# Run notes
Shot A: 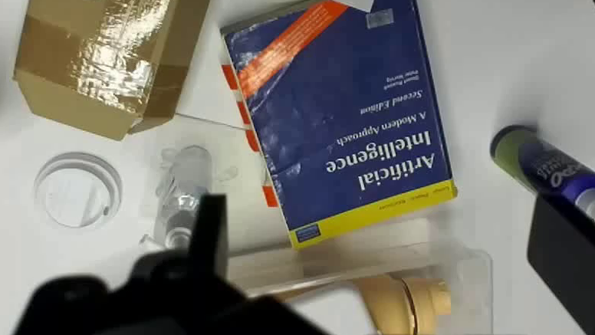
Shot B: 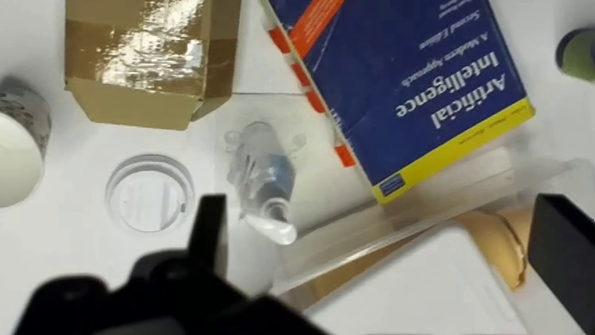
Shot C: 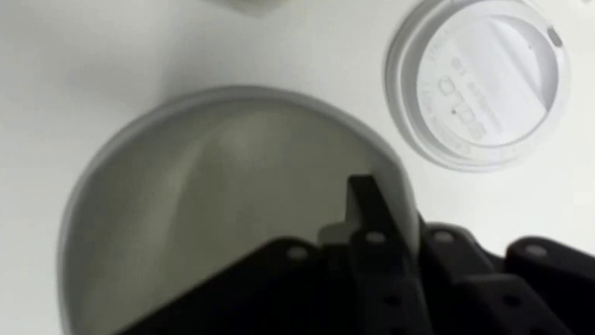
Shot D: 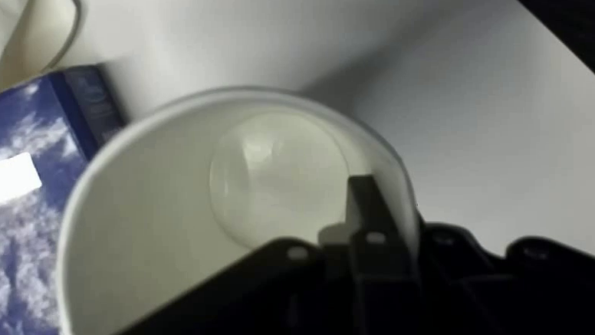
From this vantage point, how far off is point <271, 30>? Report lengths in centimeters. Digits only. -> 24
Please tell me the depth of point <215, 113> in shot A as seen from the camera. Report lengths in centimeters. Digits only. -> 58
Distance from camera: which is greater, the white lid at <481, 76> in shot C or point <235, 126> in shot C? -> white lid at <481, 76> in shot C
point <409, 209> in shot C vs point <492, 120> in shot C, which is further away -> point <492, 120> in shot C
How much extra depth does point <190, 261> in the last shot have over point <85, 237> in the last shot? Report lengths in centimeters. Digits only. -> 5
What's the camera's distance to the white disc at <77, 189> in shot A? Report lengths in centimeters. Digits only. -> 58
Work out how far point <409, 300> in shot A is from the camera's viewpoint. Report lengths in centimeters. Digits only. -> 62
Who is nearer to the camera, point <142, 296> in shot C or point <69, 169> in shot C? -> point <142, 296> in shot C
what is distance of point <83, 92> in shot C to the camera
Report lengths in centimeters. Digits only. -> 26
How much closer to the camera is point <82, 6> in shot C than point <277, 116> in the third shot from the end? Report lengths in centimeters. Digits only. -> 33
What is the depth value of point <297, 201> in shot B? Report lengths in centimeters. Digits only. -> 62
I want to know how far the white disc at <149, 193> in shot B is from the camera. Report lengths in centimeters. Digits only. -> 56
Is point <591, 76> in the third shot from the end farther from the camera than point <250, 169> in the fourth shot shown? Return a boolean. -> True
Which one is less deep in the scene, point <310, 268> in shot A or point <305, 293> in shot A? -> point <305, 293> in shot A
